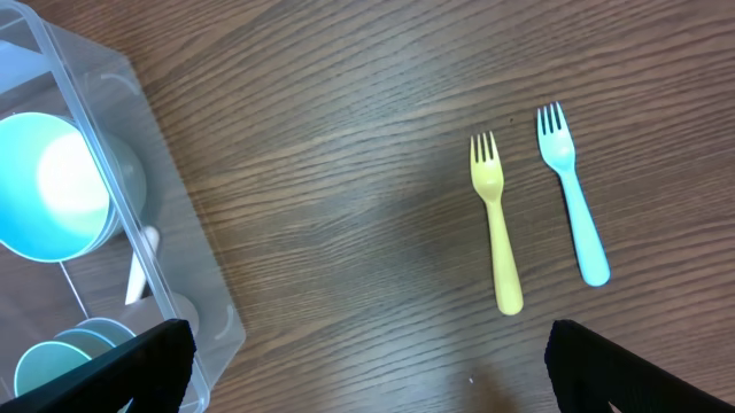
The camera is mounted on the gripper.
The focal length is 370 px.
Q1. whats the distance gripper tips -> the container at (67, 78)
A1. around 10.8 inches

Q2. What's the remaining forward stroke to the pale blue fork at (555, 135)?
A2. around 8.8 inches

Q3. How far apart are the jaw tips and the yellow fork at (486, 168)?
A3. around 9.7 inches

